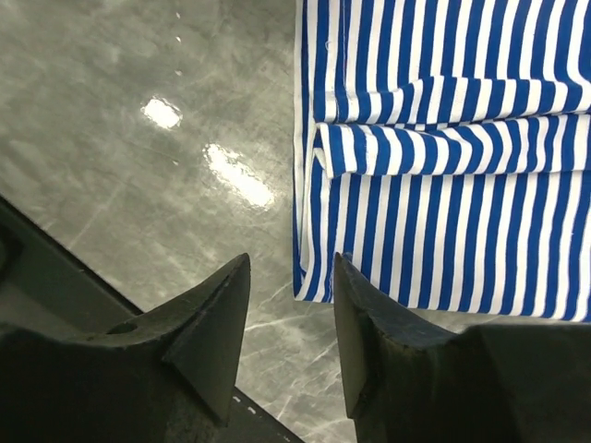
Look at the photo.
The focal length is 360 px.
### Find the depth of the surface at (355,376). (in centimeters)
8 cm

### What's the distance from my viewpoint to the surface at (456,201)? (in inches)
7 in

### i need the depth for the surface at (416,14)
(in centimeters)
16 cm

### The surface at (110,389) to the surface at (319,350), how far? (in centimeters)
16 cm

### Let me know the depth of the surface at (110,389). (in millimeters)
51 mm

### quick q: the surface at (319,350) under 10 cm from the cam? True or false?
False

